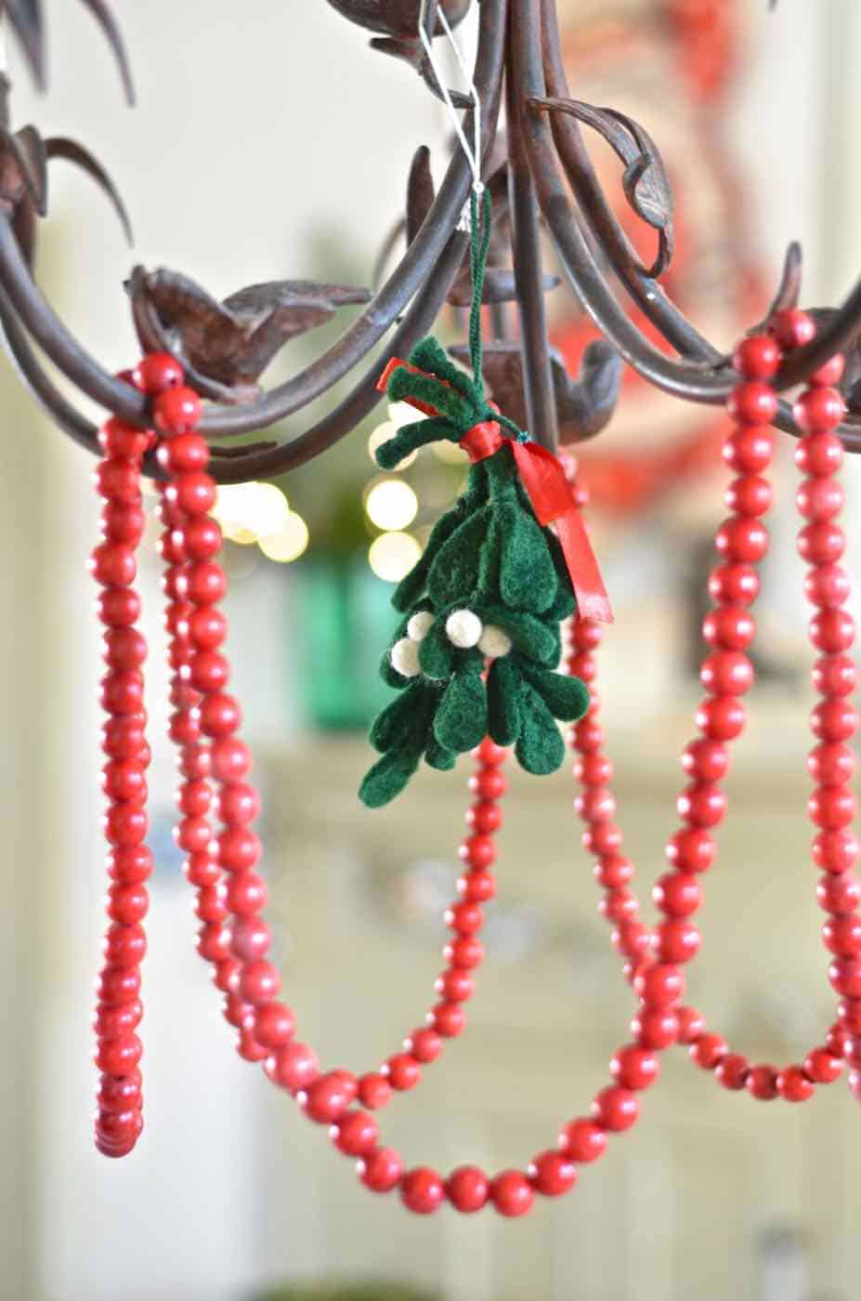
**The hanging ornament at (480, 579) to point (232, 371), how far?
1) 4.2 centimeters 2) 16.7 centimeters 3) 8.4 centimeters**
3)

**More than 100 centimeters between the camera and the hanging ornament at (480, 579)?
1) No 2) Yes**
1)

**Estimate how far from the lens the metal leaf detail on chandelier at (228, 324) is.
1) 102.3 centimeters 2) 58.0 centimeters 3) 180.3 centimeters 4) 32.9 centimeters**
2)

**How far from the camera would you say the ribbon tail at (583, 569) is?
1) 59.1 centimeters 2) 167.4 centimeters 3) 35.1 centimeters 4) 99.4 centimeters**
1)

**How far back from the lens is the red satin ribbon bow?
1) 58.7 centimeters 2) 114.3 centimeters**
1)

**I want to know how far point (527, 731) is from the camera.
1) 58.1 centimeters 2) 127.3 centimeters 3) 26.5 centimeters 4) 12.1 centimeters**
1)

**Tell me if the red wooden bead garland is nearer to the camera than 28 centimeters.
1) Yes 2) No**
2)

**what depth is point (730, 625) at
1) 57.3 centimeters 2) 92.4 centimeters**
1)

